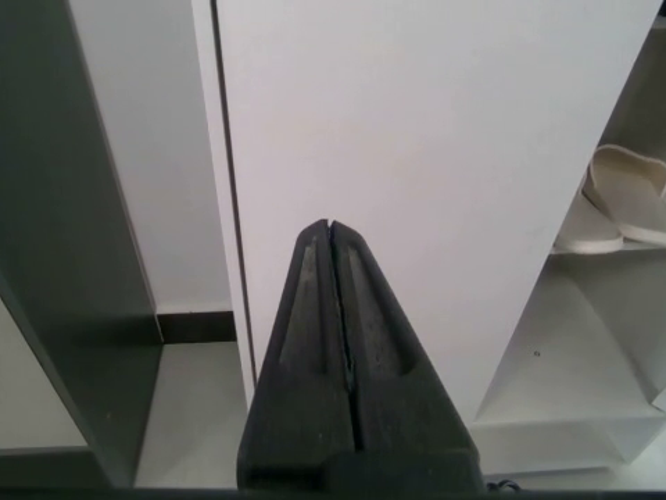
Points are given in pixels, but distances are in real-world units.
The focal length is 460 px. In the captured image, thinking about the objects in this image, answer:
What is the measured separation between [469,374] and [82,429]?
408 mm

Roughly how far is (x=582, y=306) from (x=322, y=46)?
584 millimetres

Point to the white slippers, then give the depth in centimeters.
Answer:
(627, 195), 50.8 centimeters

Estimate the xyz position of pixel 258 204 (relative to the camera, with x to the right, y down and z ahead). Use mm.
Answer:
(-52, -31, 312)

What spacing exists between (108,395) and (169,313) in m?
0.22

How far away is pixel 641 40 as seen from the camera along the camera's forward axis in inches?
10.99

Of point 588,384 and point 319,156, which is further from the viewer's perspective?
point 588,384

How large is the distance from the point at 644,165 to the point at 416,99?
37.7cm

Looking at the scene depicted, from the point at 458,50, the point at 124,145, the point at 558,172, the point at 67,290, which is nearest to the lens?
the point at 458,50

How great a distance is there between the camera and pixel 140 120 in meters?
0.53

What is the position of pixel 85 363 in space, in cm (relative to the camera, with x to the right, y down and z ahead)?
(-26.2, 12.0, 45.4)

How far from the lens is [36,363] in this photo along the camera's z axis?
382mm

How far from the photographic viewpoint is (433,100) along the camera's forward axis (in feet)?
0.93

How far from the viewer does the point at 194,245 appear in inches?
25.35

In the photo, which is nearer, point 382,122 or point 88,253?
point 382,122

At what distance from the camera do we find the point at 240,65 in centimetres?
25.3

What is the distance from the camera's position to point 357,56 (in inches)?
10.23

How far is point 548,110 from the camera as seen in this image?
0.976 ft
